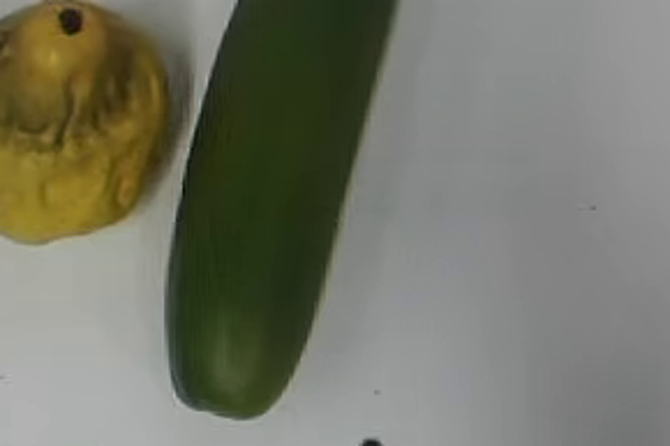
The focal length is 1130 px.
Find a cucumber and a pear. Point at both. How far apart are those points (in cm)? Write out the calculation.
Cucumber: pixel (289, 125), depth: about 31.6 cm
Pear: pixel (51, 125), depth: about 29.5 cm
Gap in the image plane: about 6.3 cm
Depth gap = 31.6 - 29.5 = 2.1 cm
Distance = sqrt(gap in the image plane^2 + depth gap^2) = sqrt(6.3^2 + 2.1^2) = 6.6 cm
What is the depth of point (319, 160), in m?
0.319
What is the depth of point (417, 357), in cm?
34.0
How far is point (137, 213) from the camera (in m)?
0.356
